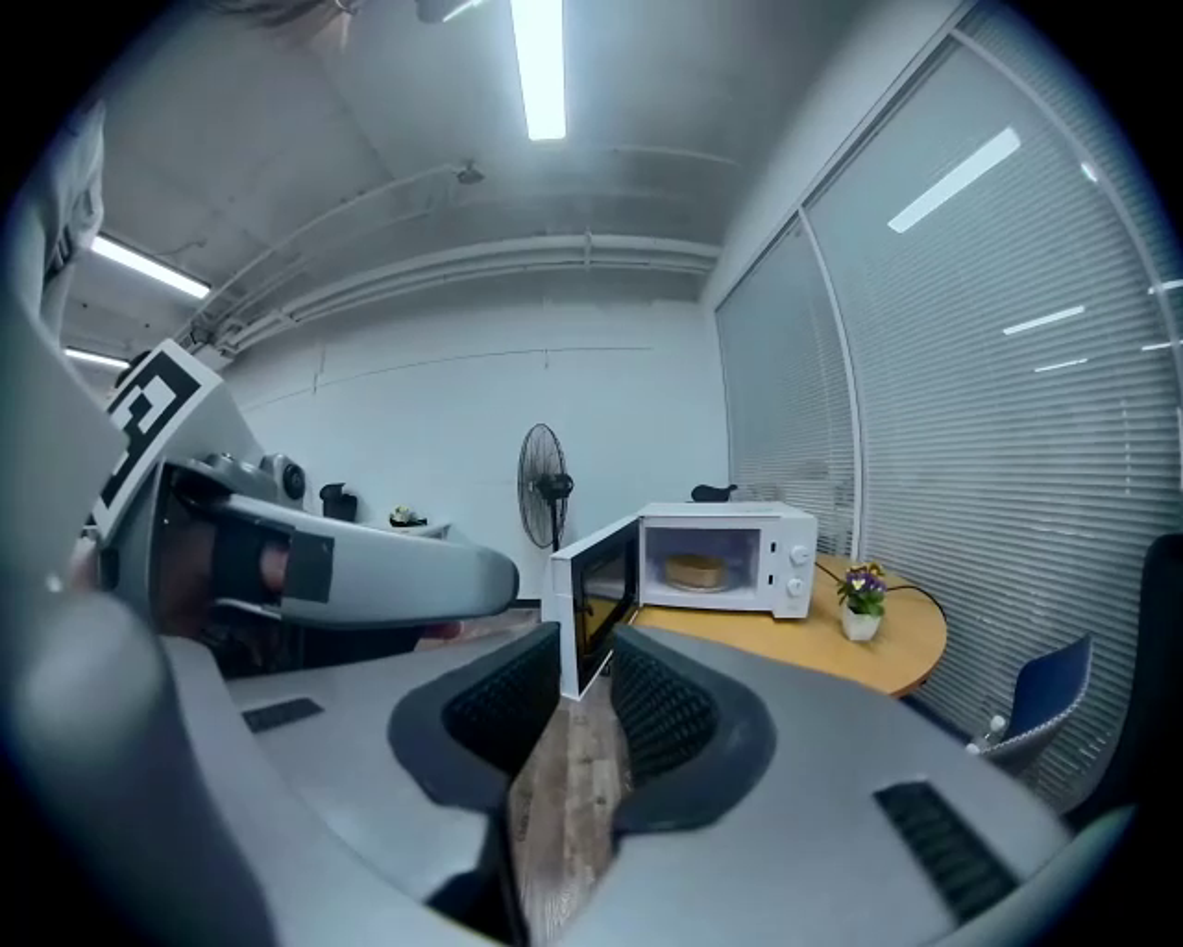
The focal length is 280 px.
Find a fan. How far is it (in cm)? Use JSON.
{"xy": [544, 485], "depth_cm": 169.0}
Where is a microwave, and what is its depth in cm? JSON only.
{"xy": [634, 574], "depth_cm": 65.5}
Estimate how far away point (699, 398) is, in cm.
208.4
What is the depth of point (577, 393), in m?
2.09
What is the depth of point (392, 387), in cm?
206.0
